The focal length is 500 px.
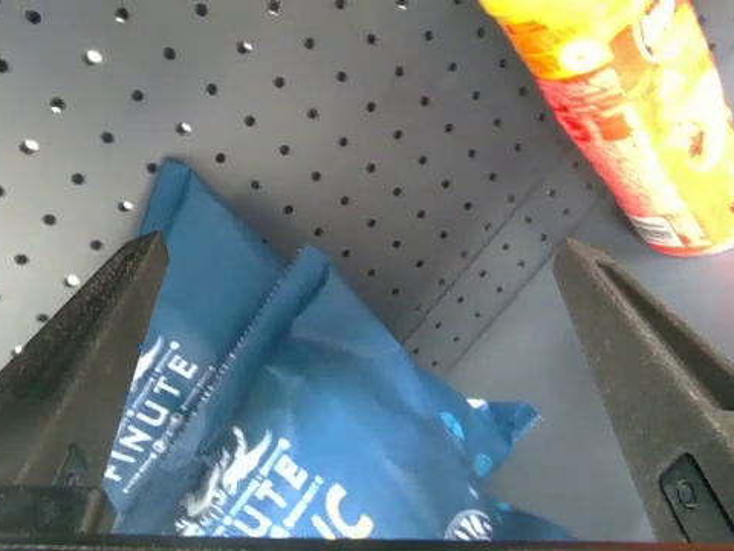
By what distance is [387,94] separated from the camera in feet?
0.963

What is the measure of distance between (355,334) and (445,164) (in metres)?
0.152

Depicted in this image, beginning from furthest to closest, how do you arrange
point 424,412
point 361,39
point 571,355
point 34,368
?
point 571,355 > point 361,39 > point 424,412 > point 34,368

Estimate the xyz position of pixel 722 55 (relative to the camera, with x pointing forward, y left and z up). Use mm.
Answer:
(387, -258, 160)

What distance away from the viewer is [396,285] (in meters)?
0.351

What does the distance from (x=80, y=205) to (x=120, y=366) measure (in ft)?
0.629

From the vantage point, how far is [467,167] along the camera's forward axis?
337 millimetres

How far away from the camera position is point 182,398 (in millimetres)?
237

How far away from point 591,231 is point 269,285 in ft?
0.835

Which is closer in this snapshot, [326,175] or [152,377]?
[152,377]

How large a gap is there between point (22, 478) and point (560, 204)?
38.2 centimetres

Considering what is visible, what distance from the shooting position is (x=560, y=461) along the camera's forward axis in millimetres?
313

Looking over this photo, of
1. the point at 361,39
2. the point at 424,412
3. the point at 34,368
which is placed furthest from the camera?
the point at 361,39

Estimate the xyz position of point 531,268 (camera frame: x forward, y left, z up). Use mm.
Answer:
(398, -126, 5)

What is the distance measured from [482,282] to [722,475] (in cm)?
30.7

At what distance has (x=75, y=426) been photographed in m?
0.076

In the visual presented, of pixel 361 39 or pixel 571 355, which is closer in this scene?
pixel 361 39

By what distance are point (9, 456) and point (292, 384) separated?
145mm

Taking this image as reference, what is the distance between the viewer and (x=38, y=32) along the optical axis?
21.2 cm

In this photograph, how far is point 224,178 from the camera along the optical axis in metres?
0.272

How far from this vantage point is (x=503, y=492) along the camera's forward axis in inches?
12.79

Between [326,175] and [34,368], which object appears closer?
[34,368]

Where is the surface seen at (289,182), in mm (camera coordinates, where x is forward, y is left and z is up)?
(290, 46, 54)
